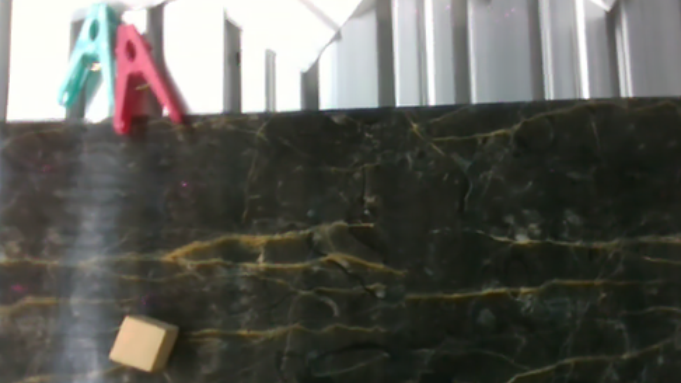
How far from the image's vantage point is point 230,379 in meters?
0.30

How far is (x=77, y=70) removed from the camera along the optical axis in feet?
1.07

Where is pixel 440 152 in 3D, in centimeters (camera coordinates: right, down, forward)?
(5.0, -2.0, 31.6)

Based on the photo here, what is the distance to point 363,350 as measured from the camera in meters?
0.30

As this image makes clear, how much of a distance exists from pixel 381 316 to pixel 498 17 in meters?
0.17

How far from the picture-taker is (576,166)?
311 millimetres

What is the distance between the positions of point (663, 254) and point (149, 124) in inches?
10.37

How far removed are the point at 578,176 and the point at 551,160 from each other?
15 millimetres

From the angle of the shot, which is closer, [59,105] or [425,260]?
[425,260]

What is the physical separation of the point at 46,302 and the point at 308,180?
0.14 m

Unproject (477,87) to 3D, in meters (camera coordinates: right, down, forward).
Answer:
(0.070, -0.053, 0.322)

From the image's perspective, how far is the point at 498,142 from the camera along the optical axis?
1.035ft

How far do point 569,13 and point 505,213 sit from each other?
0.367 ft

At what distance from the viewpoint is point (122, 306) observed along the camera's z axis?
313 millimetres

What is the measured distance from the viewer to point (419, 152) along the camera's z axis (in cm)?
31.7

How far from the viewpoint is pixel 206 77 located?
331 mm

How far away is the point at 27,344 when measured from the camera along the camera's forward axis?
0.31m

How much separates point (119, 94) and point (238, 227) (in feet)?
0.28

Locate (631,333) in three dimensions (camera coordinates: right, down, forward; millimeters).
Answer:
(140, 68, 296)

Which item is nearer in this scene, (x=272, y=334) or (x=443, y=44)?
(x=272, y=334)
